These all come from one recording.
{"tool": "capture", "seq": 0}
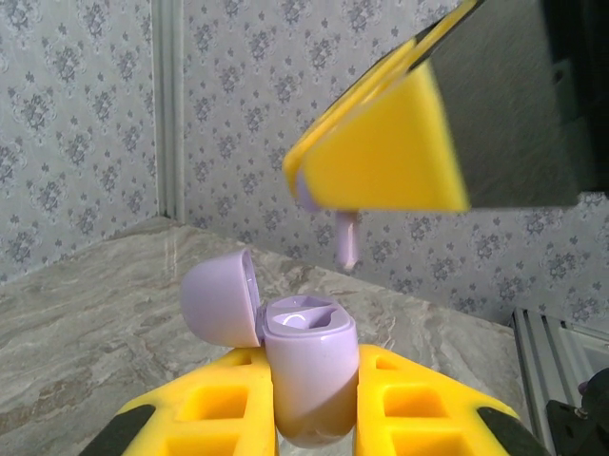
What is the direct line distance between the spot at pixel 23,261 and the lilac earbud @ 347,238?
Approx. 0.652 m
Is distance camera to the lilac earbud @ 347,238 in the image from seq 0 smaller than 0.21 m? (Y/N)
Y
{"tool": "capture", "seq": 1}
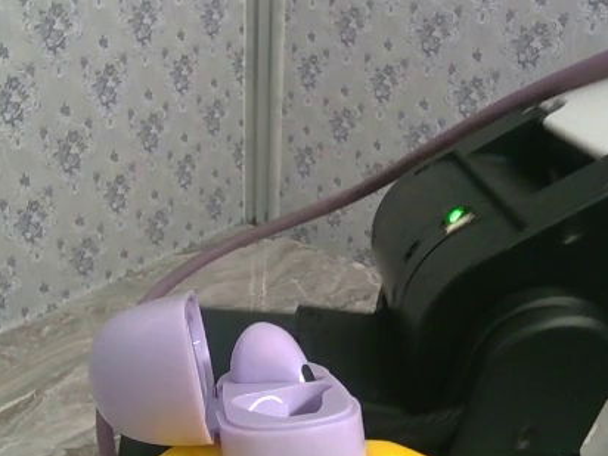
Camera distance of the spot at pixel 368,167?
Approx. 0.811 m
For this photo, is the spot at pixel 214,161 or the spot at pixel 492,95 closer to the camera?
The spot at pixel 492,95
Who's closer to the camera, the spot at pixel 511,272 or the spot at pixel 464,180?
The spot at pixel 511,272
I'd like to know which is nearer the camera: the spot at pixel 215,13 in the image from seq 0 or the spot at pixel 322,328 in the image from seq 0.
The spot at pixel 322,328 in the image from seq 0
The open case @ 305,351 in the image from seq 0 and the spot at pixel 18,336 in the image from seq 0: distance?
Approx. 0.524 m
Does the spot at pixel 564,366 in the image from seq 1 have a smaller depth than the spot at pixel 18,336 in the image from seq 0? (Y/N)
Y
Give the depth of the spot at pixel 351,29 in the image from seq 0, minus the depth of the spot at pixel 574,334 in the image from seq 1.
0.469 m
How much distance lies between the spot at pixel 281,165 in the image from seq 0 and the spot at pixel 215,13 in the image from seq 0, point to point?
Approx. 0.295 m
